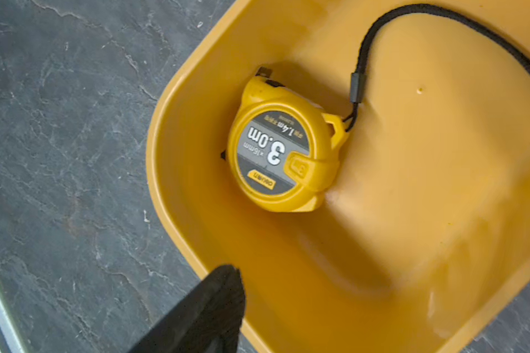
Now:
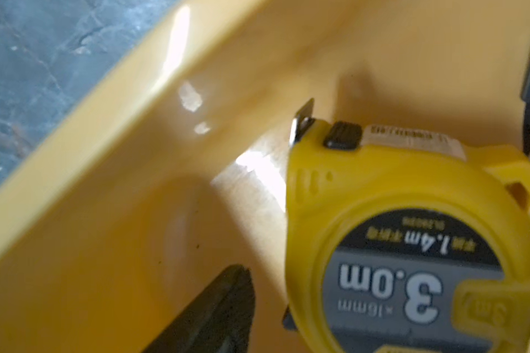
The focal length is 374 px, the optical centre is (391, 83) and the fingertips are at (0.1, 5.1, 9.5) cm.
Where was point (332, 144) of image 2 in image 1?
[269, 83]
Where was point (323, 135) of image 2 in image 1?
[267, 80]
